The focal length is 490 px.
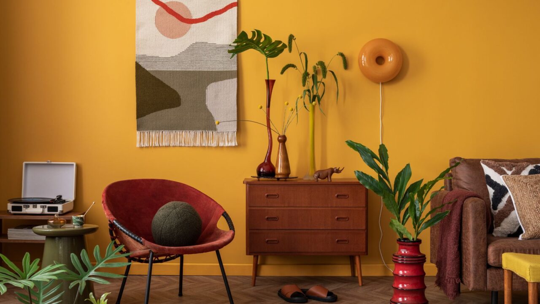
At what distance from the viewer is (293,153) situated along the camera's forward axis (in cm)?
365

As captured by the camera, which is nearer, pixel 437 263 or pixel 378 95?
pixel 437 263

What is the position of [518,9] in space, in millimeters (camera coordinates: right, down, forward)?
(1837, -1054, 3602)

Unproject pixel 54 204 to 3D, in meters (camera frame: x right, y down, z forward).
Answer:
(-1.49, 0.36, 3.37)

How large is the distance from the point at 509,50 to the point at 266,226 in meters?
2.22

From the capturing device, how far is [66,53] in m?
3.66

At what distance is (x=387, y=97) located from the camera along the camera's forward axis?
11.9ft

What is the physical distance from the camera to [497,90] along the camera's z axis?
11.8 ft

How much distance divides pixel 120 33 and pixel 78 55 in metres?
0.36

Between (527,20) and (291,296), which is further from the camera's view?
(527,20)

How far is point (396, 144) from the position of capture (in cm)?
363

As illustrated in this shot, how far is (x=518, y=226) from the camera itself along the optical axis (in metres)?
2.82

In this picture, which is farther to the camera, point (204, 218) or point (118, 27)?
point (118, 27)

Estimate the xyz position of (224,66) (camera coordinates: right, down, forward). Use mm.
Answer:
(-339, -630, 3609)

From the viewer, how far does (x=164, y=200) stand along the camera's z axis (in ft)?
9.96

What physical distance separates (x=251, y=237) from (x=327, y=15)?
1727 millimetres

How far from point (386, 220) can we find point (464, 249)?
1006mm

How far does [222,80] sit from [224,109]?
21 centimetres

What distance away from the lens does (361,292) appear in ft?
10.4

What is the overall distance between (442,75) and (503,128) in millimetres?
592

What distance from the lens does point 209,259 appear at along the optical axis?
12.0ft
